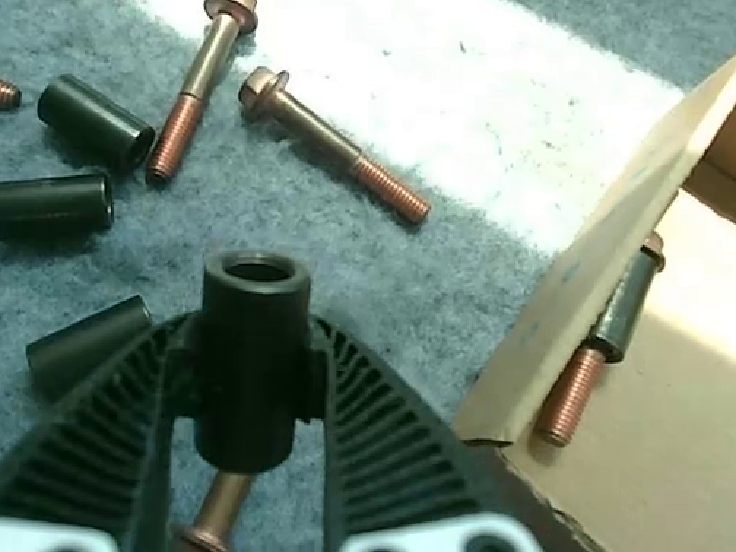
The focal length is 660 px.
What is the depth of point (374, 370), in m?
0.107
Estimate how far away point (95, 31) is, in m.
0.236
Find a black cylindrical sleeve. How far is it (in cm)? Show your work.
Pixel: (256, 295)
Opposite edges: (250, 473), (255, 252)
Size in pixels = sqrt((255 - 250)**2 + (473 - 252)**2) = 221 px
Physical size ~ 4.1 cm
Depth = focal length * physical size / size in pixels = 660 * 4.1 / 221 = 12.2 cm
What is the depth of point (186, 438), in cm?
18.8
